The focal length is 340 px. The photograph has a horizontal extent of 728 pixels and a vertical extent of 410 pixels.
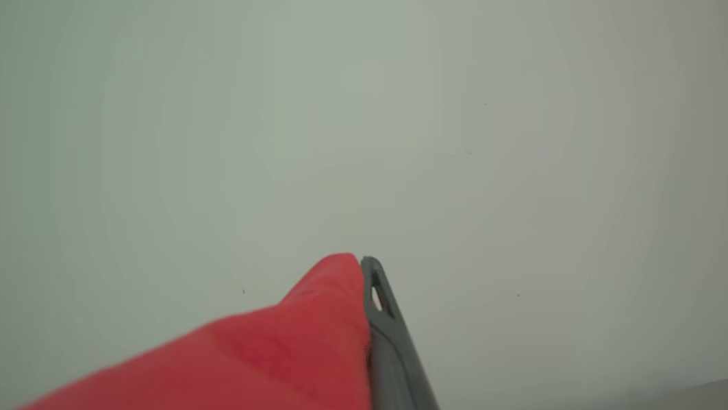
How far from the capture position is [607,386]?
681mm

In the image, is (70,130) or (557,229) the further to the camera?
(557,229)

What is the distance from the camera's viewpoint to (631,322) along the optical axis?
692mm

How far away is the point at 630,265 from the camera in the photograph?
69.4 centimetres

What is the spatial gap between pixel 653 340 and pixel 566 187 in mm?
419

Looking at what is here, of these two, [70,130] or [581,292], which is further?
[581,292]

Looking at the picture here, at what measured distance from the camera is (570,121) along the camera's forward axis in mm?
677

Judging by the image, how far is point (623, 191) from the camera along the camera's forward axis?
693 mm

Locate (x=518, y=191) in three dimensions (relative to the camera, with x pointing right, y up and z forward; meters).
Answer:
(0.303, 0.026, 0.662)

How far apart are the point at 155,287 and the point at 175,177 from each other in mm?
194

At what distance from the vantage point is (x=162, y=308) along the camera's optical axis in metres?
0.557

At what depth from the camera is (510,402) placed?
0.648 meters

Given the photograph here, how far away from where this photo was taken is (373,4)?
0.634m

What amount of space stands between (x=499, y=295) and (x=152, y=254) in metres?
0.649

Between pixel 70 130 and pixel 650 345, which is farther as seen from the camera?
pixel 650 345

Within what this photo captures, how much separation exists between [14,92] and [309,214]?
0.519 meters

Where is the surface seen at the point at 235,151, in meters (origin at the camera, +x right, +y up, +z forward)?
(-0.224, 0.092, 0.590)

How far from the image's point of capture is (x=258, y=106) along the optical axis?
23.54 inches

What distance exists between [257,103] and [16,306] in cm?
53.3

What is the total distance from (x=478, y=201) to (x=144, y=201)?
60.0 centimetres

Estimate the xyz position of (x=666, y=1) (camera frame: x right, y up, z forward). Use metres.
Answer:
(0.610, 0.413, 0.690)
